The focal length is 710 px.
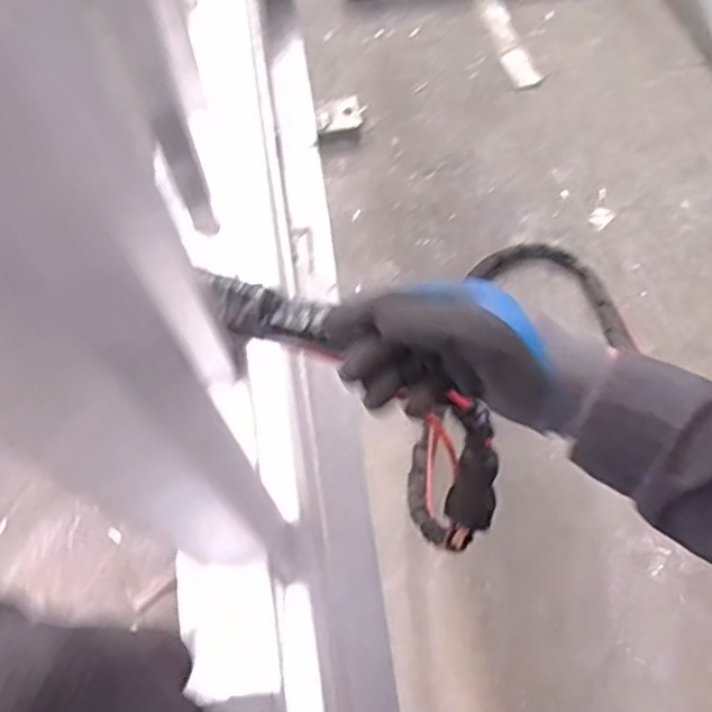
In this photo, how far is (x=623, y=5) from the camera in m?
1.927

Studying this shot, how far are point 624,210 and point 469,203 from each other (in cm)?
35.7

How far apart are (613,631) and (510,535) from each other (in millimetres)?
244

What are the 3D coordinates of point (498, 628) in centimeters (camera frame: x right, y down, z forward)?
(26.1, 50.0, 130.1)

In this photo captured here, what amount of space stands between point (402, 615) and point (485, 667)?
0.171 meters

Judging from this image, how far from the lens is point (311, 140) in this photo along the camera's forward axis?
3.550ft

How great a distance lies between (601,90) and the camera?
5.783 feet

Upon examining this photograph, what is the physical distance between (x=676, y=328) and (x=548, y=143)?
1.741ft

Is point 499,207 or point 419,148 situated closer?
point 499,207

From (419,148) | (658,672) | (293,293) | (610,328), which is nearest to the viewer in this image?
(293,293)

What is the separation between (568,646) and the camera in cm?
128.2

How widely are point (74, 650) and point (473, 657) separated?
4.228 ft

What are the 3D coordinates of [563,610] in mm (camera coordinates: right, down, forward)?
(383, 470, 1308)

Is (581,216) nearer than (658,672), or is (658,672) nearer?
(658,672)

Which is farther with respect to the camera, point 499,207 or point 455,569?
point 499,207

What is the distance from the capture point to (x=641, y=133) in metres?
1.641

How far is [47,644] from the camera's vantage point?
112 millimetres

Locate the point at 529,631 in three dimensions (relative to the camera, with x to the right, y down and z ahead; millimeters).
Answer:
(317, 504, 1295)

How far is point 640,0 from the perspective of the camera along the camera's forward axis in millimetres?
1926

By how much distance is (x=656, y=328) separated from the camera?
1538 mm

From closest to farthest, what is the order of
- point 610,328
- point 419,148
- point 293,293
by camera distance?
1. point 293,293
2. point 610,328
3. point 419,148

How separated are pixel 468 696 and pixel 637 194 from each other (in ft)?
3.827

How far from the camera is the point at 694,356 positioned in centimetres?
152.2
